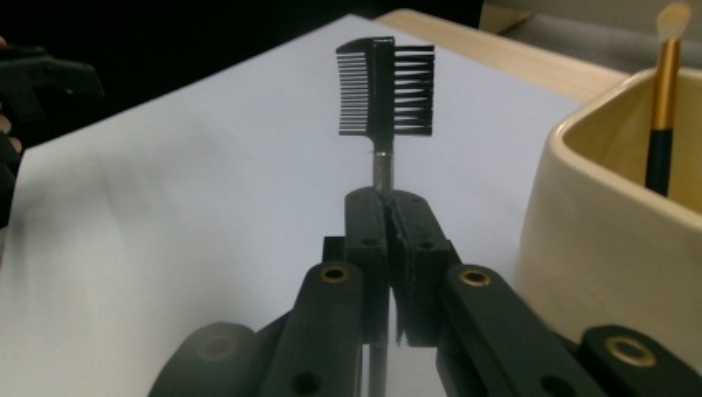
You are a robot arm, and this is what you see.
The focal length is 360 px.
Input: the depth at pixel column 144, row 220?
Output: 12.5 inches
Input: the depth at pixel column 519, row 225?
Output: 9.6 inches
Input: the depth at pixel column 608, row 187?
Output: 4.7 inches
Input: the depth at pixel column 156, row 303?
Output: 10.0 inches
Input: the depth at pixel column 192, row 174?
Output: 13.9 inches
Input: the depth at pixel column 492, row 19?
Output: 68.6 inches
